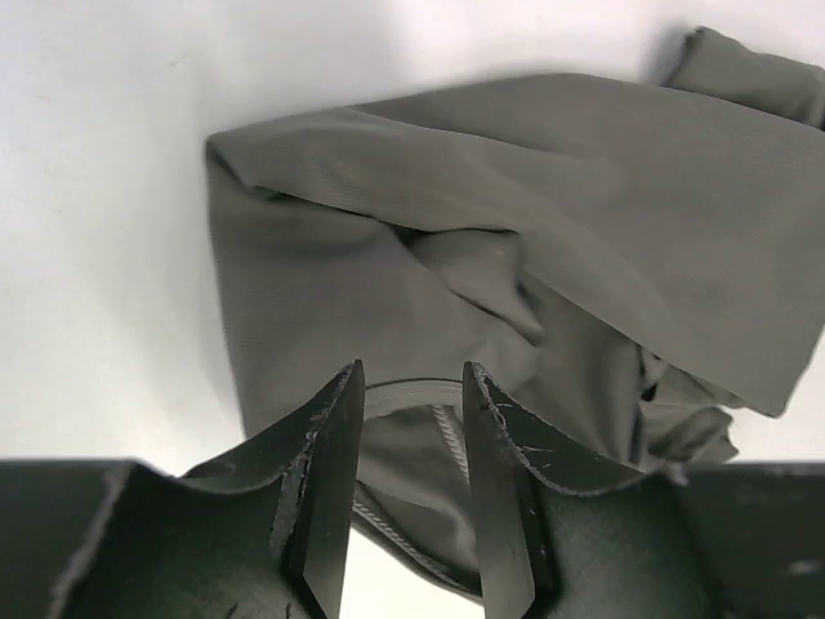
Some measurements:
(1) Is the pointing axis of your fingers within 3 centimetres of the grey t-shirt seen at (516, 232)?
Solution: Nope
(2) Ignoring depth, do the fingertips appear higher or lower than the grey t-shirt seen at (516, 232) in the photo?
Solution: Lower
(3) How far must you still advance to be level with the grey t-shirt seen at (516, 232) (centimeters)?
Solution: Around 7.0 centimetres
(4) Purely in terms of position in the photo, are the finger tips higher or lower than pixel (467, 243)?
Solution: Lower
